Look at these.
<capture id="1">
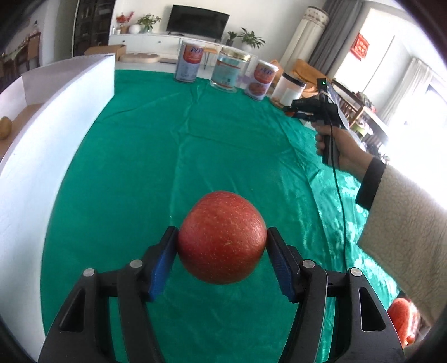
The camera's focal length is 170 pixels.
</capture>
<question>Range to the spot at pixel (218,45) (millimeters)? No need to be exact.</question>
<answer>1858 millimetres.</answer>
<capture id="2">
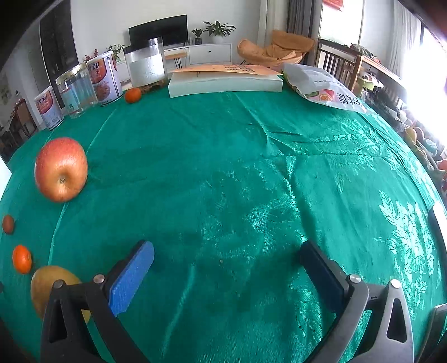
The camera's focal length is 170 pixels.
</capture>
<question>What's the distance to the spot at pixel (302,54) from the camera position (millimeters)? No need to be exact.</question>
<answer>1280 millimetres.</answer>
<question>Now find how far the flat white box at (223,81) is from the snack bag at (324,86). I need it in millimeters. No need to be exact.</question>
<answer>175 millimetres.</answer>
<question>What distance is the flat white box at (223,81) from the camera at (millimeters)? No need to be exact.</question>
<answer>245 millimetres.</answer>
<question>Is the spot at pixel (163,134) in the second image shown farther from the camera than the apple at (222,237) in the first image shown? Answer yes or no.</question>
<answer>Yes.</answer>
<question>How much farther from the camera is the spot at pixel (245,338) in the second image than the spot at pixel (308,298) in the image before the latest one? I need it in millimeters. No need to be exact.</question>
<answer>26 millimetres.</answer>
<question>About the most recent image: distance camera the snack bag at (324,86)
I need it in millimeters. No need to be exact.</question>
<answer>221 millimetres.</answer>
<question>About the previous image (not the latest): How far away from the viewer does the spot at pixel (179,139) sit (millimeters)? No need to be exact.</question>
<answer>254 millimetres.</answer>
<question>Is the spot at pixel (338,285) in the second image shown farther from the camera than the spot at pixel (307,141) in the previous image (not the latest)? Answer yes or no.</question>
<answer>No.</answer>
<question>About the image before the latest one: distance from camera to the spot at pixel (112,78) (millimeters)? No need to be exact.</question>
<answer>245 millimetres.</answer>
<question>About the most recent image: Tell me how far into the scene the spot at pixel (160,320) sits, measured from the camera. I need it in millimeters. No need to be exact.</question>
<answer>80 millimetres.</answer>
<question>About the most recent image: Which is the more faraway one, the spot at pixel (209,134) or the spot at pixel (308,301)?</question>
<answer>The spot at pixel (209,134).</answer>
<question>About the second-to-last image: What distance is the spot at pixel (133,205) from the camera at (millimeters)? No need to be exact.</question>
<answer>173 millimetres.</answer>
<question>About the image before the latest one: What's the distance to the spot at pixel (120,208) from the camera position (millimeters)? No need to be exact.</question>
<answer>165 millimetres.</answer>
